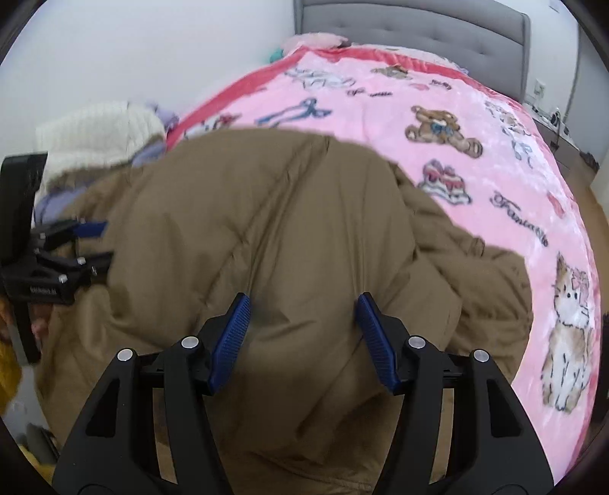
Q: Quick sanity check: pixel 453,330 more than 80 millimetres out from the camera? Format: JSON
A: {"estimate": true}
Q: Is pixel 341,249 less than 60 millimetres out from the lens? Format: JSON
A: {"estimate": false}
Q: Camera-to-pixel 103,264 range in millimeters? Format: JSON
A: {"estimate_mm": 123}
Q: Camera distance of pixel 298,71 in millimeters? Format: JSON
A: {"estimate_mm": 776}
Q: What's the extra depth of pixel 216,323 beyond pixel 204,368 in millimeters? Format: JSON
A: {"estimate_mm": 23}
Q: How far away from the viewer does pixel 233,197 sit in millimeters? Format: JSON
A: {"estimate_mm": 129}
